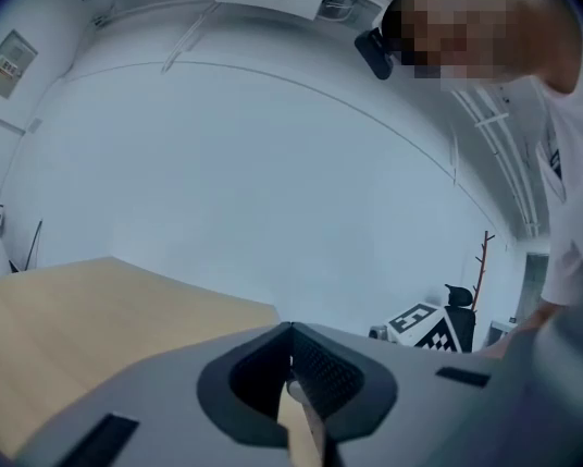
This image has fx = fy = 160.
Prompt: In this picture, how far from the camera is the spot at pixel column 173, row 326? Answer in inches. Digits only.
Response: 15.4

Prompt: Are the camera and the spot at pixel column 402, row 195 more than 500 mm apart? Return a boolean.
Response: True

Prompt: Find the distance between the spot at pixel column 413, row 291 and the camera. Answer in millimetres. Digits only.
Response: 1042

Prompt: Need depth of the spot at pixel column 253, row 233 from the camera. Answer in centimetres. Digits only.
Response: 81.2

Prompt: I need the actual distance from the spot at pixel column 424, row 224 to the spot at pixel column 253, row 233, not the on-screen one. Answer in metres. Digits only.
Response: 1.232

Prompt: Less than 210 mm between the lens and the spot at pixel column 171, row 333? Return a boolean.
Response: False

